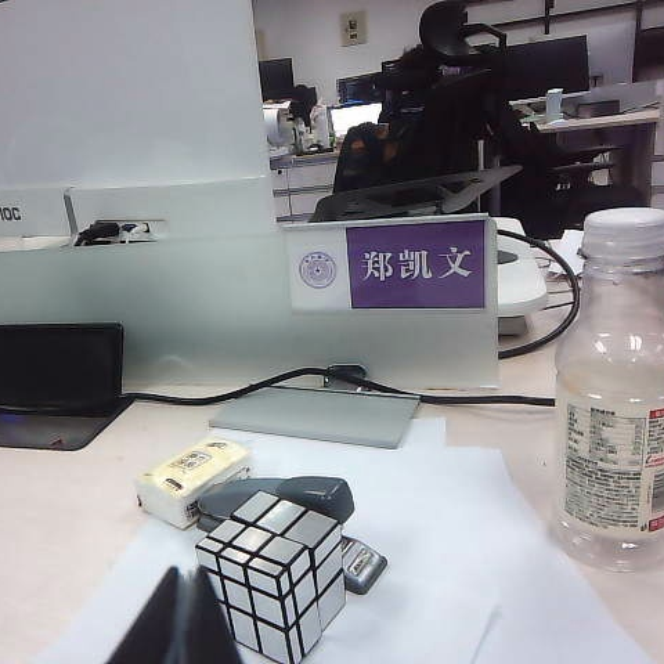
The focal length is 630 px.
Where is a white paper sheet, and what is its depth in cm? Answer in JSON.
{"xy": [468, 549], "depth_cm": 39.8}
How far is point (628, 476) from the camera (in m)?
0.34
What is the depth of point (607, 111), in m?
3.46
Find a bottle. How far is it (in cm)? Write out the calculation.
Pixel: (619, 352)
Endpoints: (614, 570), (620, 209)
Span in the image = sqrt((620 - 614)**2 + (570 - 209)**2) = 361 px
Real span ~ 20.6 cm
Distance from the camera = focal length * real span / span in the image = 630 * 20.6 / 361 = 36.0 cm
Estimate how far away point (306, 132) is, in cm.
383.2
